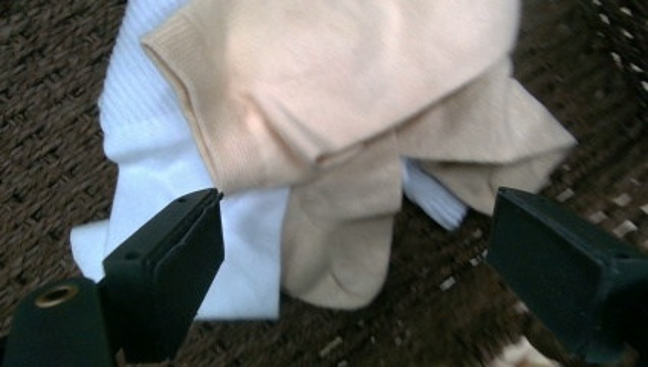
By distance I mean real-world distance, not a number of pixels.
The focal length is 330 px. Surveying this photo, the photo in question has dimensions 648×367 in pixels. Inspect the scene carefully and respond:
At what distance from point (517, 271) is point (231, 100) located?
111mm

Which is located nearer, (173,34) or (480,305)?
(173,34)

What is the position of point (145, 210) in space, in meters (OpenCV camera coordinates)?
(-0.080, 0.012, 0.149)

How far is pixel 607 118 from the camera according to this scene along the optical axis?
0.186 m

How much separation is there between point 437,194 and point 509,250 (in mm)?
79

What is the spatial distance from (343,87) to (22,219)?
15.8cm

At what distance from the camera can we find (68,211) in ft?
0.509

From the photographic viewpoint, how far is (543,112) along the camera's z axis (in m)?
0.148

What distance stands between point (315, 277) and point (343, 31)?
111 mm

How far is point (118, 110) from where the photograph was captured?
0.135m

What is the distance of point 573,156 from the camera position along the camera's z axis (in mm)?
185

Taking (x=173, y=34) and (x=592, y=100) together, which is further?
(x=592, y=100)

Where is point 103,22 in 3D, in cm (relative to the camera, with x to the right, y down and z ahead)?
(-10.4, -7.6, 15.4)

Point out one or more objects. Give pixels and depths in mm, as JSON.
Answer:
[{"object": "white sock", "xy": [153, 168], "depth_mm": 151}, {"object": "beige sock", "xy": [336, 92], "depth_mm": 131}]

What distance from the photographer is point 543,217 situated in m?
0.076

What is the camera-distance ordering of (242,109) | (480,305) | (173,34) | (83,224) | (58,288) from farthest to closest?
(480,305), (83,224), (242,109), (173,34), (58,288)

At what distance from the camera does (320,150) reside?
0.414ft

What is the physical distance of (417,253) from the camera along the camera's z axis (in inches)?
6.96
